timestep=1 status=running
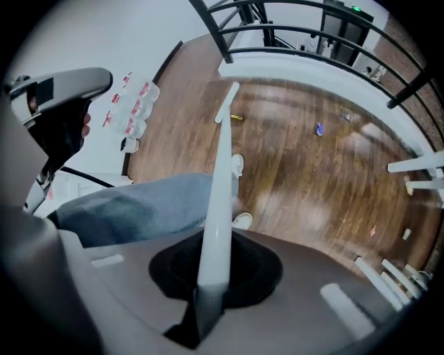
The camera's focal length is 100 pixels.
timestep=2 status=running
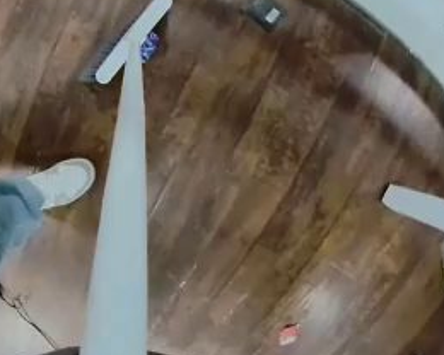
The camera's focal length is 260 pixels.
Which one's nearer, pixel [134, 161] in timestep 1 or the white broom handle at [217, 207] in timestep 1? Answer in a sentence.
Between pixel [134, 161] in timestep 1 and the white broom handle at [217, 207] in timestep 1, the one that comes first in depth is the white broom handle at [217, 207] in timestep 1.
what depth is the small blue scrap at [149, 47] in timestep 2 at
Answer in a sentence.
From the look of it, the small blue scrap at [149, 47] in timestep 2 is 0.545 meters from the camera.
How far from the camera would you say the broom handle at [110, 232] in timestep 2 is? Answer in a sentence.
Measured from the camera, the broom handle at [110, 232] in timestep 2 is 0.099 meters away.
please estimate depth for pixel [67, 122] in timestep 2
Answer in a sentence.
The distance between the camera and pixel [67, 122] in timestep 2 comes out to 0.550 meters.
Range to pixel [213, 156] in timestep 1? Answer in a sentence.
The distance between the camera and pixel [213, 156] in timestep 1 comes out to 0.767 meters.
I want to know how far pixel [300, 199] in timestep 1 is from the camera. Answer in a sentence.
The depth at pixel [300, 199] in timestep 1 is 0.532 meters.
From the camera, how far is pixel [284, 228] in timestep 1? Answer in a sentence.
Pixel [284, 228] in timestep 1 appears at a camera distance of 0.559 meters.
